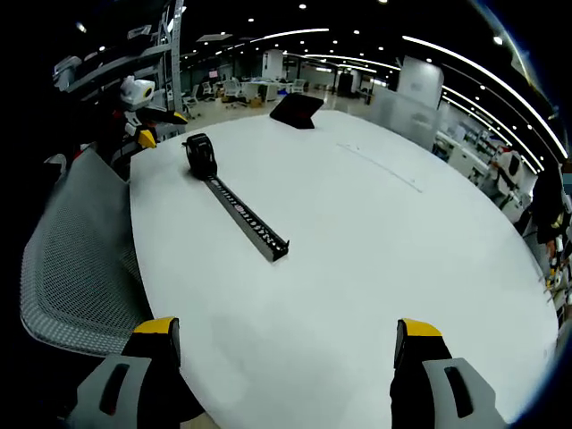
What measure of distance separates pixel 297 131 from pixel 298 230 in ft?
1.329

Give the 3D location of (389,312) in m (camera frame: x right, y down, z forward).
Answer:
(0.119, 0.101, 0.185)

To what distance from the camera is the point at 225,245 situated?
0.779 ft

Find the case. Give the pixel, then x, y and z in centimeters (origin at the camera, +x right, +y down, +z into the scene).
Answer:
(201, 156), at (-17.7, -14.2, 33.6)

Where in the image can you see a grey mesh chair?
(76, 259)

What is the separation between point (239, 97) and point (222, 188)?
494.6 centimetres

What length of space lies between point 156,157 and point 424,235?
26.84 inches

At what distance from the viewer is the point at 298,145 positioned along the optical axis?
0.459 meters

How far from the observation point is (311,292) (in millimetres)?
202

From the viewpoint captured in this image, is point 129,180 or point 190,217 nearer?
point 190,217

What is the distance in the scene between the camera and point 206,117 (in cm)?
308.2

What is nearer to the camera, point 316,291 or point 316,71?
point 316,291

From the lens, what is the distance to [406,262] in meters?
0.234

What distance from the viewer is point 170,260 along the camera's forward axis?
0.694 feet

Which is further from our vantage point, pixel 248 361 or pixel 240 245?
pixel 240 245

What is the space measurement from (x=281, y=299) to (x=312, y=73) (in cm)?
631.9

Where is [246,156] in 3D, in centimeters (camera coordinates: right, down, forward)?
(-9.7, -16.0, 40.3)

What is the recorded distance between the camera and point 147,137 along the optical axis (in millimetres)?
242

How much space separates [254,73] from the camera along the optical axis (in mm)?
4388
